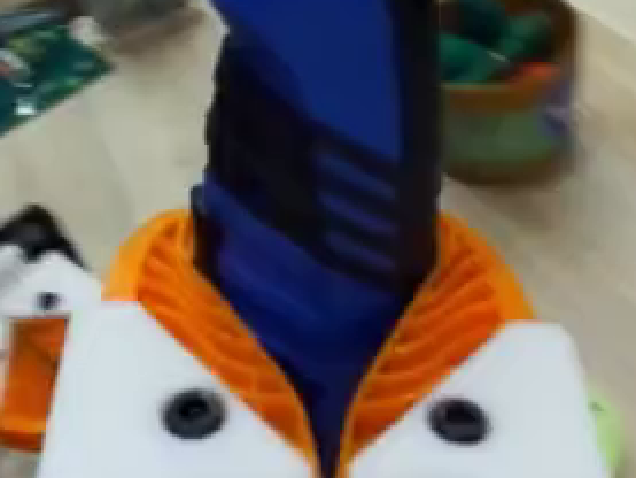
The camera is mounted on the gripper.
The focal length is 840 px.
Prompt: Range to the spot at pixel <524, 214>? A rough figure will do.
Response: 66 cm.

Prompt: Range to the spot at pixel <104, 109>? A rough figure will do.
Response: 92 cm.

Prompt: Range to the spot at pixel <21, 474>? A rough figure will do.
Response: 57 cm.

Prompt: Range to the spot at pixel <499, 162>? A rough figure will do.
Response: 68 cm.

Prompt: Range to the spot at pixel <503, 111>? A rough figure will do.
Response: 64 cm.

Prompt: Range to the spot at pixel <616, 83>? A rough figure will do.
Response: 76 cm.

